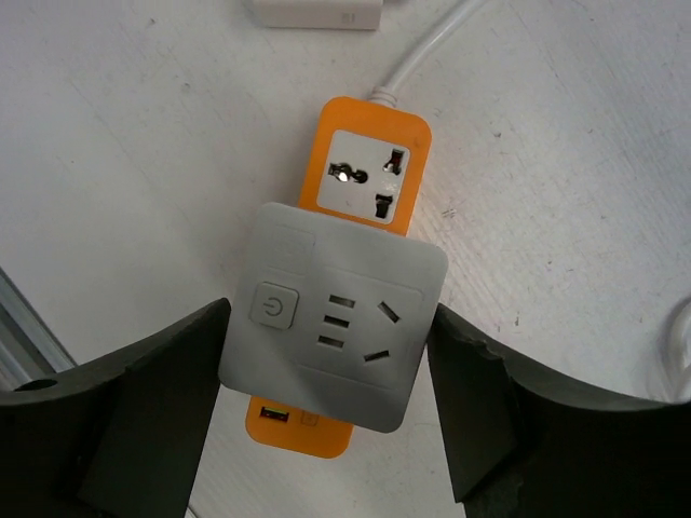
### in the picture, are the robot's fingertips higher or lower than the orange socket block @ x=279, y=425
higher

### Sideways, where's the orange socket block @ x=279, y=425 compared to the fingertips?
left 24 millimetres

